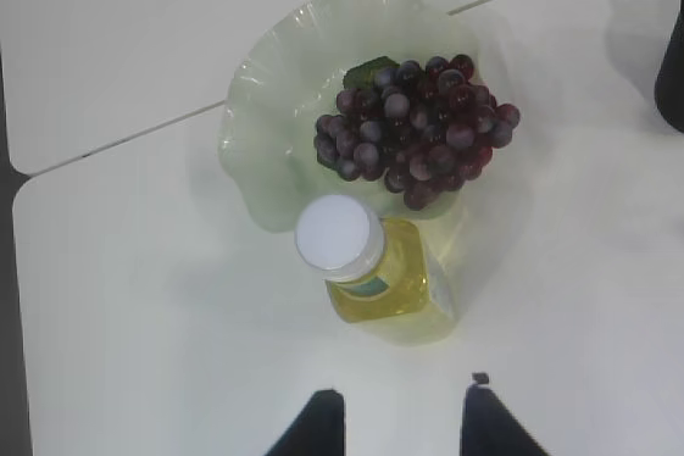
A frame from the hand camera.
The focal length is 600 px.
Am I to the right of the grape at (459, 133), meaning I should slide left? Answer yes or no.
no
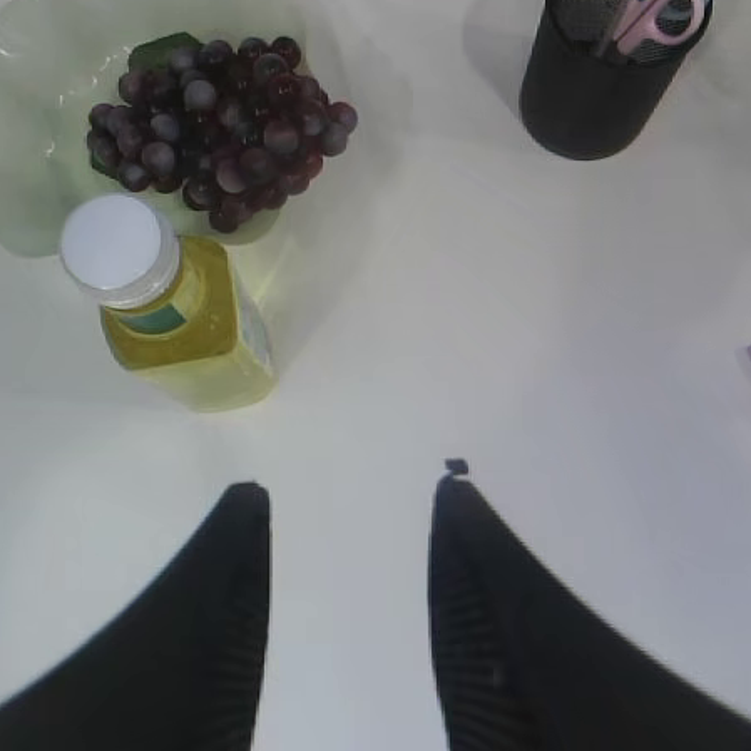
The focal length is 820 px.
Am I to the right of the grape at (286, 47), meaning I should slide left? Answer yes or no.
yes
